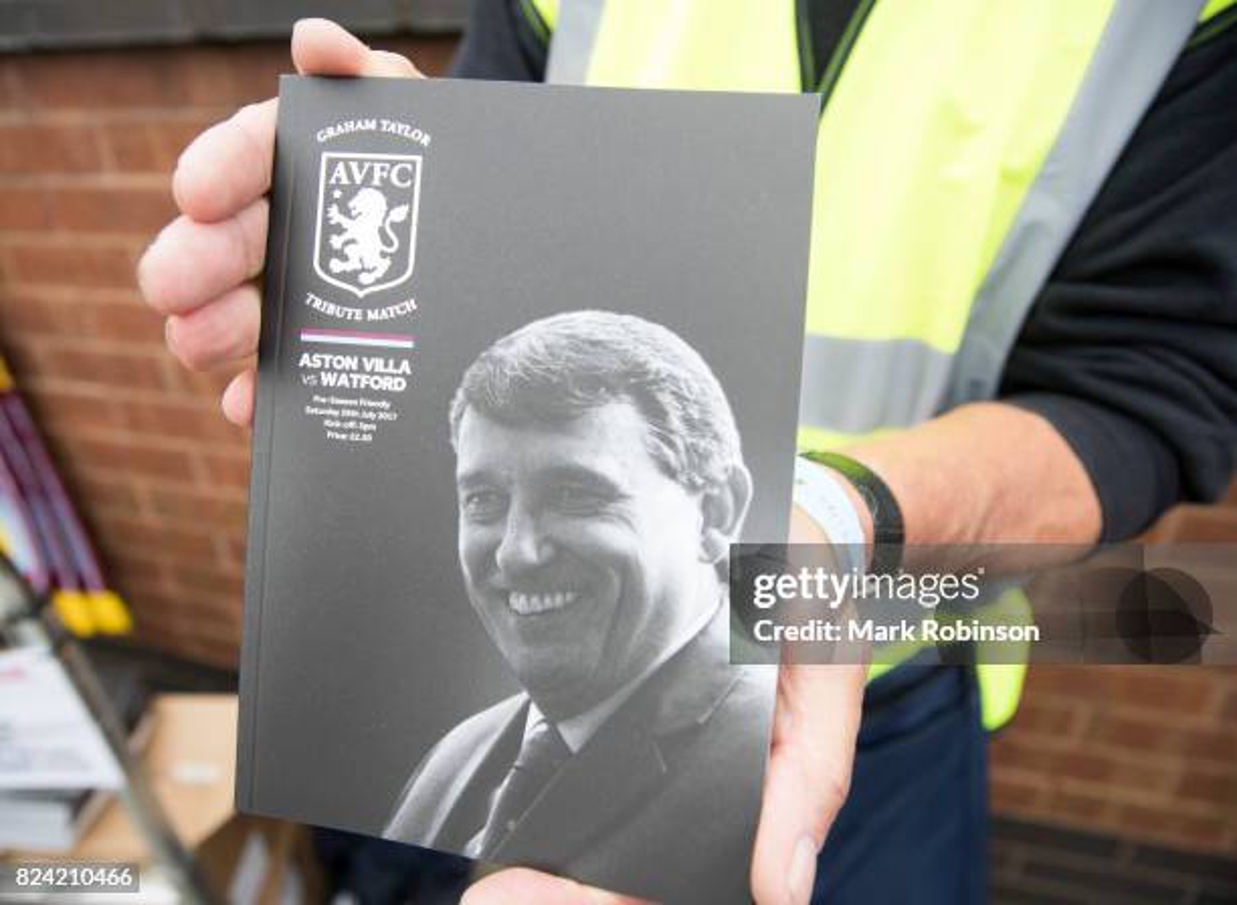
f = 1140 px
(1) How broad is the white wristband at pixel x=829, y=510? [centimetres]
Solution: Around 1.6 cm across.
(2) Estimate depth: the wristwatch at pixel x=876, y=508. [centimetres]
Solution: Approximately 44.9 cm.
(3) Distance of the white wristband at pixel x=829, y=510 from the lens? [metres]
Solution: Roughly 0.431 m from the viewpoint.
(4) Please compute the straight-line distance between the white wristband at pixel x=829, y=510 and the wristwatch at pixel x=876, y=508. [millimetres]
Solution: I'd say 28 mm.
